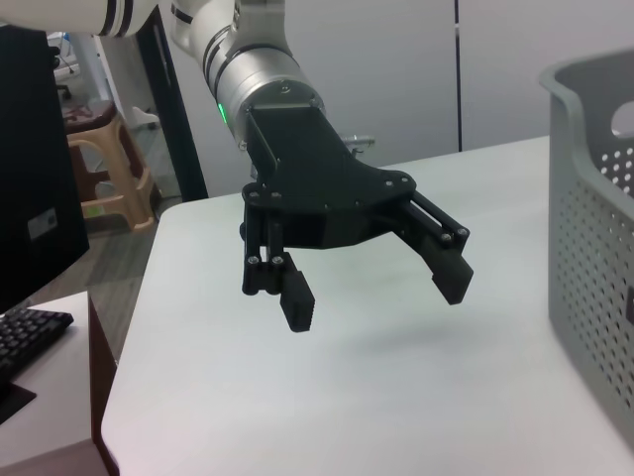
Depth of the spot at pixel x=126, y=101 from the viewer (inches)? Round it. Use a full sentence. Measured from the camera, the spot at pixel x=126, y=101 is 116in away.
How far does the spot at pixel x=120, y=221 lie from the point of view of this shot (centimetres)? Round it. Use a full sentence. The spot at pixel x=120, y=221 appears at a camera distance of 246cm.
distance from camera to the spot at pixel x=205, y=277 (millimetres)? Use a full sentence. The distance between the lens and the spot at pixel x=205, y=277 is 605mm.
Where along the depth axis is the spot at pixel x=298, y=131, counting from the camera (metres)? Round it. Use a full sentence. From the viewpoint of this photo, the spot at pixel x=298, y=131 is 0.36m away.
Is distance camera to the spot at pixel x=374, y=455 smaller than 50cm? Yes
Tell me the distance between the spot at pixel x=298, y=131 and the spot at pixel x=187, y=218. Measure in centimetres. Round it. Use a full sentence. The estimated distance from the spot at pixel x=187, y=218 to the spot at pixel x=298, y=131 is 40cm.
